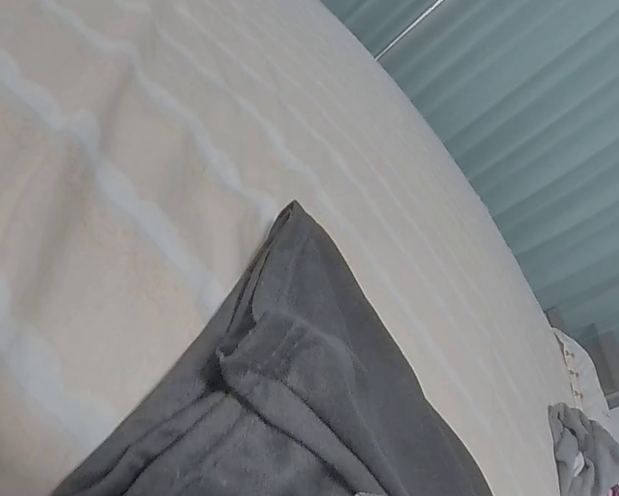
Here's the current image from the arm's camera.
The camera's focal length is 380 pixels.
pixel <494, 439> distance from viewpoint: 0.359 m.
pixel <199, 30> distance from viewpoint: 0.318 m.
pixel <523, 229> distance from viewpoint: 1.671 m.
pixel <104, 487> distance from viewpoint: 0.080 m.
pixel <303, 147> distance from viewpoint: 0.324 m.
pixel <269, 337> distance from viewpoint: 0.155 m.
